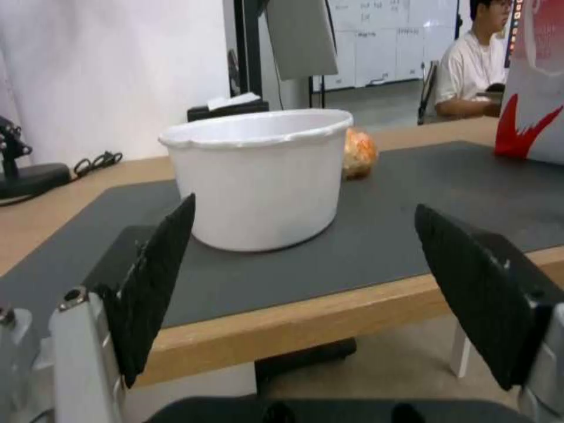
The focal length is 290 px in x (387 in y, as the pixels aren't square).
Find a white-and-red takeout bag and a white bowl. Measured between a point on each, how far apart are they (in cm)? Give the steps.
White-and-red takeout bag: pixel (531, 121), depth ≈ 46.6 cm
White bowl: pixel (261, 172), depth ≈ 26.0 cm
Gap across the image ≈ 43.9 cm
Depth gap = 46.6 - 26.0 = 20.6 cm
Straight-line distance = √(gap across the image² + depth gap²) = √(43.9² + 20.6²) = 48.5 cm
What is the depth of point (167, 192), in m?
0.490
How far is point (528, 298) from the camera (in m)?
0.072
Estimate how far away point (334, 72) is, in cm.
181.3
